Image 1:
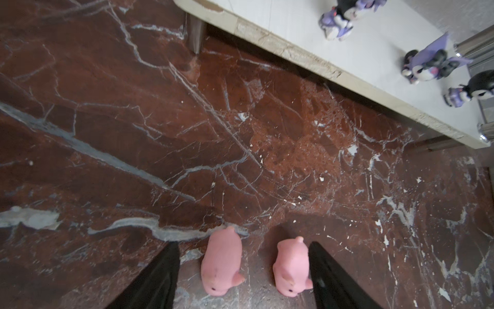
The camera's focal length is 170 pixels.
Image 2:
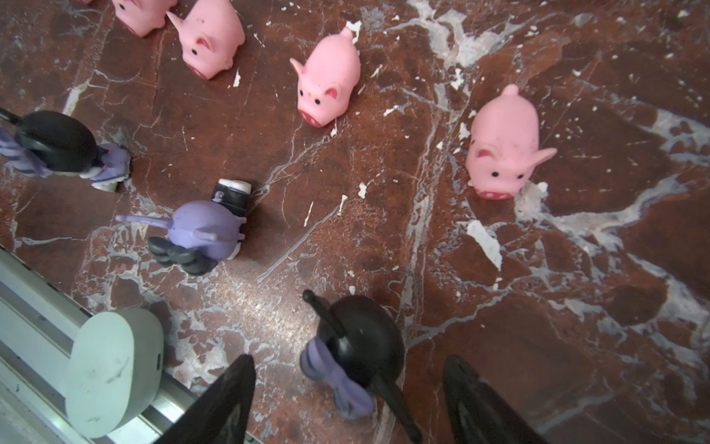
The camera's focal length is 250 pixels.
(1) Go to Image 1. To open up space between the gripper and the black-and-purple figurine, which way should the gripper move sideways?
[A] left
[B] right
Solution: [A]
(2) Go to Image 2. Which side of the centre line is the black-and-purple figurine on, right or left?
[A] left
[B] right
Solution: [A]
